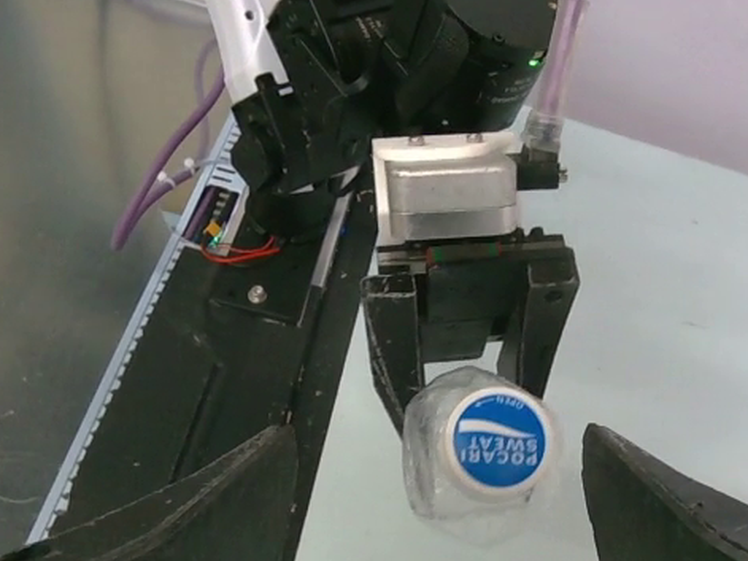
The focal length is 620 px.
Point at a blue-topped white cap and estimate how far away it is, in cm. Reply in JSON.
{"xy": [501, 436], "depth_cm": 16.5}
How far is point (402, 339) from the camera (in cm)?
26.6
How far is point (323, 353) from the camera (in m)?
0.496
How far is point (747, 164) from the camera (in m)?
0.786
